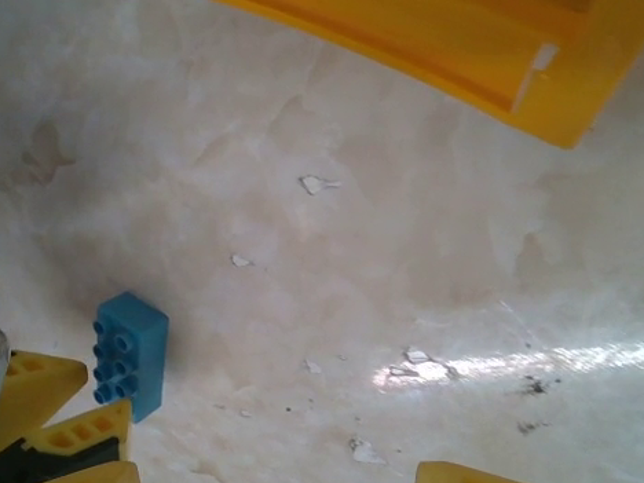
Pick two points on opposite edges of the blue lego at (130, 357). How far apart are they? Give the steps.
Real size ≈ 3.7 cm
Endpoints: (94, 354), (164, 360)
Size in the image = √((164 − 94)² + (360 − 354)²) = 70 px
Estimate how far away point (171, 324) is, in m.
0.272
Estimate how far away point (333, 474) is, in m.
0.246
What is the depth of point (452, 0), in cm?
11.0
